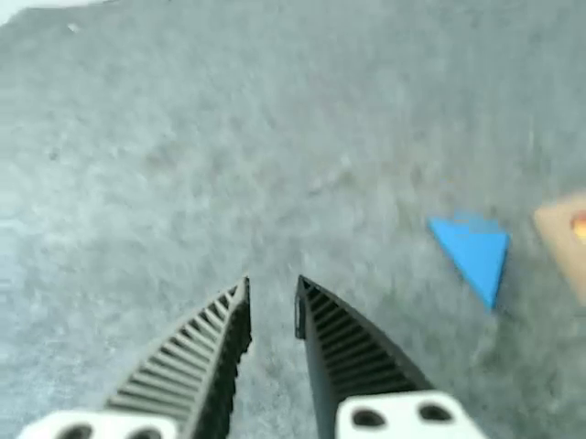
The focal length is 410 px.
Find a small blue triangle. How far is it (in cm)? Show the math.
Position in the image: (477, 242)
Opposite edges: (457, 266), (504, 232)
Size in the image = sqrt((504 - 457)^2 + (266 - 232)^2) = 58 px
Actual size: about 2.4 cm
Depth = focal length * actual size / size in the image = 410 * 2.4 / 58 = 17.0 cm
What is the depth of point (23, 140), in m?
0.313
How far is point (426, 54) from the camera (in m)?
0.247
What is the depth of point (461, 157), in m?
0.208
